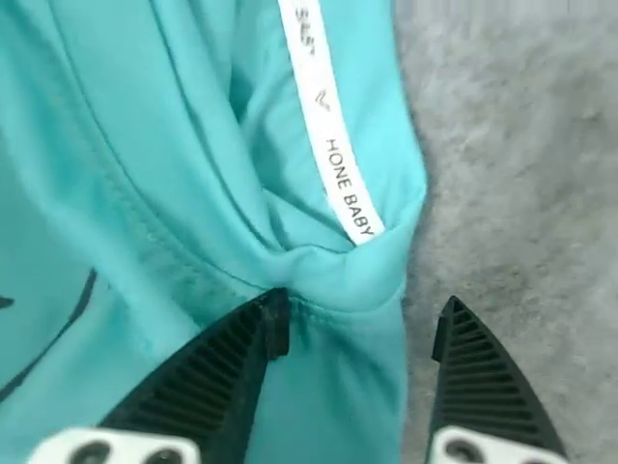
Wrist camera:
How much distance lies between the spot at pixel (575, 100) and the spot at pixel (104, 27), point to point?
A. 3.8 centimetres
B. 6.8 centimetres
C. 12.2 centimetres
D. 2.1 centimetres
C.
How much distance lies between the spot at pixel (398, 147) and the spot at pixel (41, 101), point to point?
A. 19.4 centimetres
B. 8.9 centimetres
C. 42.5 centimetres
B.
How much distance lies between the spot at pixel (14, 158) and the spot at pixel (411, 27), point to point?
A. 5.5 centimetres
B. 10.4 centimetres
B.
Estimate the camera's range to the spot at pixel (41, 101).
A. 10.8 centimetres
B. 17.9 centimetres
A.
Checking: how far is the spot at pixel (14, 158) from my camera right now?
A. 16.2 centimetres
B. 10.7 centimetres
B.
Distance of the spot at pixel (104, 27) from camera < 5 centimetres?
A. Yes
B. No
B.
